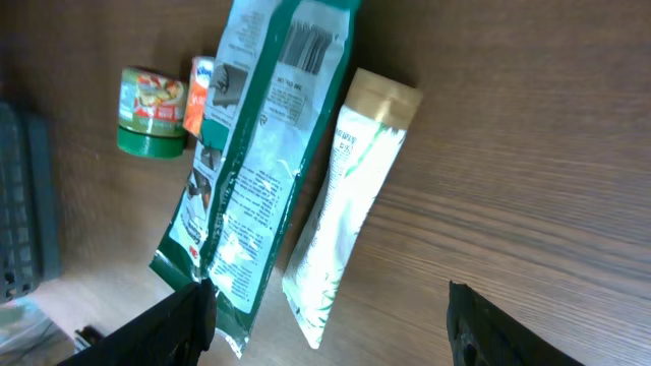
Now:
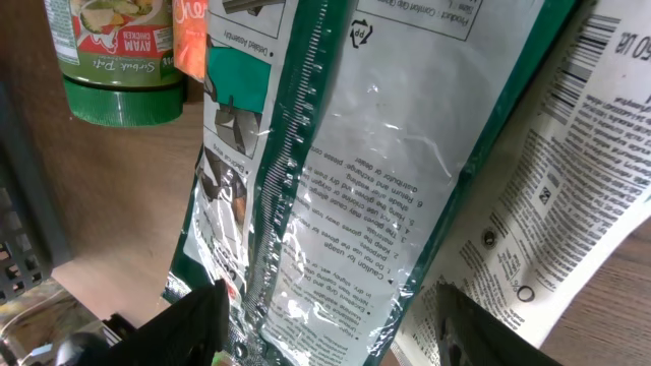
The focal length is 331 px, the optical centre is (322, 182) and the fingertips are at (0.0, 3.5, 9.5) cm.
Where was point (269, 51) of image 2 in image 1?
[229, 123]
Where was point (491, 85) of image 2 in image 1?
[303, 141]
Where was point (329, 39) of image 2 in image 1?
[252, 120]
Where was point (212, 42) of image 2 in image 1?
[204, 116]
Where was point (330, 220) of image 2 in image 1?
[247, 199]
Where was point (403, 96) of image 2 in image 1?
[275, 144]
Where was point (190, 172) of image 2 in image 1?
[179, 194]
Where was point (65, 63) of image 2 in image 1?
[123, 119]
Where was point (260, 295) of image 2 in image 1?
[211, 249]
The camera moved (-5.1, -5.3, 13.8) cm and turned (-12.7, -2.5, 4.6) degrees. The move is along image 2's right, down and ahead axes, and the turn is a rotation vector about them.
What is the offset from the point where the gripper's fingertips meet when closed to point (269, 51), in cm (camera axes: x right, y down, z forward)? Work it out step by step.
Match in image 1: (229, 123)
Lens distortion: small
Without the rotation = (229, 123) rotated by (12.7, 2.5, -4.6) degrees = (231, 52)
Parallax in x = 231 − 269 = -38 px
Pixels from centre = 231 − 322 = -91 px
Depth = (focal length × move right − pixels from centre × move ahead) / parallax = (331 × (-5.1) − (-91) × 13.8) / (-38) = (-1688.1 − (-1255.8)) / (-38) = -432.3 / (-38) = 11.4 cm
Right of the camera = (x − centre x) × depth / focal length = (269 − 322) × 11.4 / 331 = -1.8 cm
Down from the camera = (y − centre y) × depth / focal length = (51 − 182) × 11.4 / 331 = -4.5 cm
Offset = (right, down, depth) − fingertips = (-1.8, -4.5, 11.4) − (0.0, 3.5, 9.5) = (-1.8, -8.0, 1.9) cm
Between the fingers? no
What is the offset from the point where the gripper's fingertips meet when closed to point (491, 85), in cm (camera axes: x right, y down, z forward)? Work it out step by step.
Match in image 1: (303, 141)
Lens distortion: small
Without the rotation = (303, 141) rotated by (12.7, 2.5, -4.6) degrees = (310, 65)
Parallax in x = 310 − 491 = -181 px
Pixels from centre = 310 − 322 = -12 px
Depth = (focal length × move right − pixels from centre × move ahead) / parallax = (331 × (-5.1) − (-12) × 13.8) / (-181) = (-1688.1 − (-165.6)) / (-181) = -1522.5 / (-181) = 8.4 cm
Right of the camera = (x − centre x) × depth / focal length = (491 − 322) × 8.4 / 331 = 4.3 cm
Down from the camera = (y − centre y) × depth / focal length = (85 − 182) × 8.4 / 331 = -2.5 cm
Offset = (right, down, depth) − fingertips = (4.3, -2.5, 8.4) − (0.0, 3.5, 9.5) = (4.3, -6.0, -1.1) cm
Between the fingers? no
